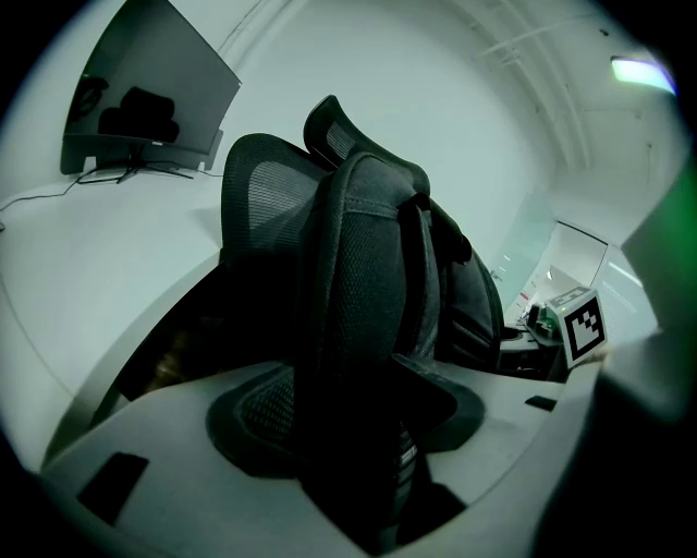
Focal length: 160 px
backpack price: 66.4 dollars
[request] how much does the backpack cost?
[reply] the backpack costs 66.4 dollars.
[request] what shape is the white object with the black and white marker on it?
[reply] like a cube
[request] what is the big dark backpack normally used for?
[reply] it's used for carrying your things around on your back.
[request] Is it the case that point x=236, y=247 is closer to the camera than point x=371, y=193? Answer in JSON.
[reply] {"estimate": false}
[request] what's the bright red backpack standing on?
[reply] the backpack is black, not red, and it's on a pale surface
[request] At what distance from the camera does point x=422, y=164 appear (centimeters)? Answer in JSON.
[reply] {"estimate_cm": 118}
